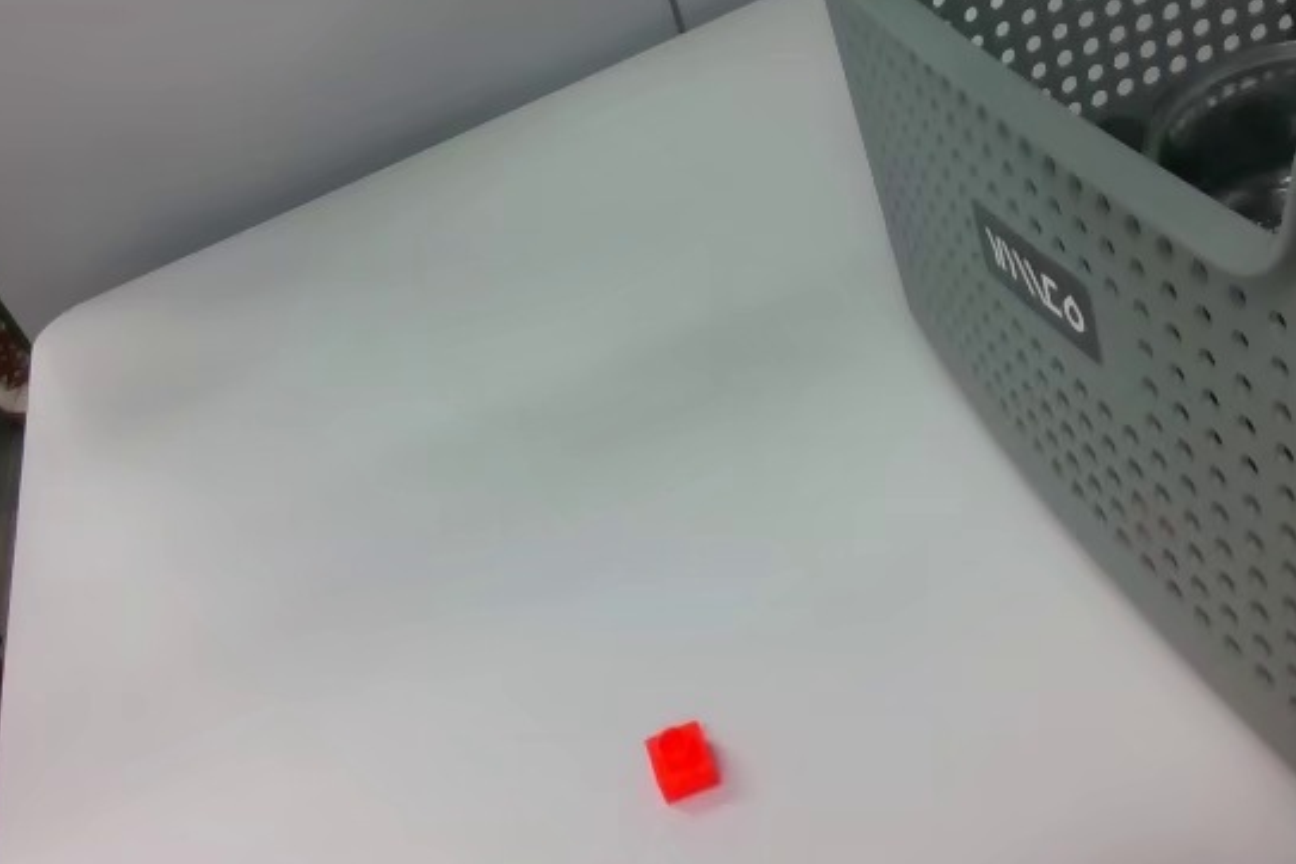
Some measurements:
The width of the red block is 18 millimetres.
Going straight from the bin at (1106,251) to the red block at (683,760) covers 178 millimetres.
